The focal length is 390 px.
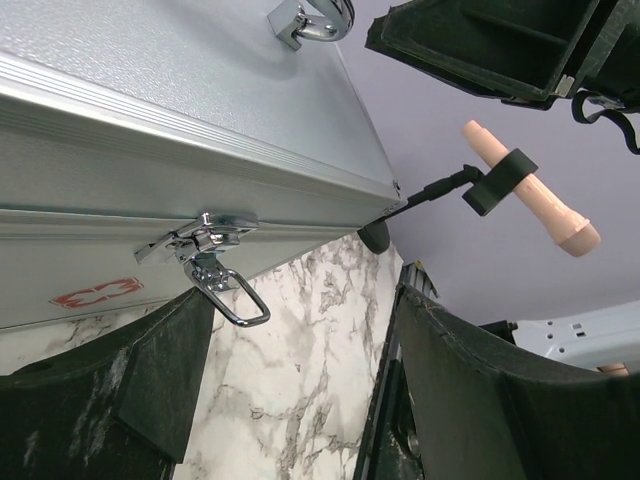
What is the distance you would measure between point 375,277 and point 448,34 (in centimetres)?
43.4

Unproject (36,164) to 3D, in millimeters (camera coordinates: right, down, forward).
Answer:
(-53, -15, 72)

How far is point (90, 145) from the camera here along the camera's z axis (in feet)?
0.236

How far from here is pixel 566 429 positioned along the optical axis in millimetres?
51

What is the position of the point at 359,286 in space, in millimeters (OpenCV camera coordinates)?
(49, 56, 525)

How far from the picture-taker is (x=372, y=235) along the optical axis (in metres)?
0.607

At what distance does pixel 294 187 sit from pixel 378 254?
0.513 meters

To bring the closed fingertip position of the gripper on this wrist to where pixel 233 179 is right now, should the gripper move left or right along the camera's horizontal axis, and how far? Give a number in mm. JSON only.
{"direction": "left", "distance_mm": 18}

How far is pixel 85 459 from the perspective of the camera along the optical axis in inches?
2.71

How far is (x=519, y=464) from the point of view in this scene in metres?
0.063

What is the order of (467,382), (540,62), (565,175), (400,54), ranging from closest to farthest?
(467,382), (540,62), (400,54), (565,175)

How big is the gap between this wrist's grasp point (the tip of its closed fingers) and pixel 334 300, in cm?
30.8

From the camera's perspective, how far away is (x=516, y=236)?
706 mm

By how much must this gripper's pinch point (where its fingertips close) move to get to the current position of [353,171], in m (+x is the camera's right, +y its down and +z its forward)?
(0.020, -0.051, 0.022)

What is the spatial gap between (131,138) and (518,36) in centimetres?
17.5

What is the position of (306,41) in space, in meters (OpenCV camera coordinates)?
(-0.008, -0.104, 0.198)

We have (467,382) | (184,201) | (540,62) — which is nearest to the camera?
(467,382)

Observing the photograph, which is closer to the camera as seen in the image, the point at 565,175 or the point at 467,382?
the point at 467,382

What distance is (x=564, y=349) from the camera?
0.420m

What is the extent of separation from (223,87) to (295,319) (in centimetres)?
28.7

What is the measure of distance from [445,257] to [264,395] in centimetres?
55.4

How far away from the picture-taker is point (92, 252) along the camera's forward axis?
0.123 meters

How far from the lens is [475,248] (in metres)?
0.740

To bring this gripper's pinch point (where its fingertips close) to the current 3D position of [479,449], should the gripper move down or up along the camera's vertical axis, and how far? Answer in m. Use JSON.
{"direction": "down", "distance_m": 0.020}

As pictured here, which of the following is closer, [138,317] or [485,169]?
[138,317]

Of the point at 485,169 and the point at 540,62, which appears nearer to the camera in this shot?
the point at 540,62

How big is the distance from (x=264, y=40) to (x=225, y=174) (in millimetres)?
78
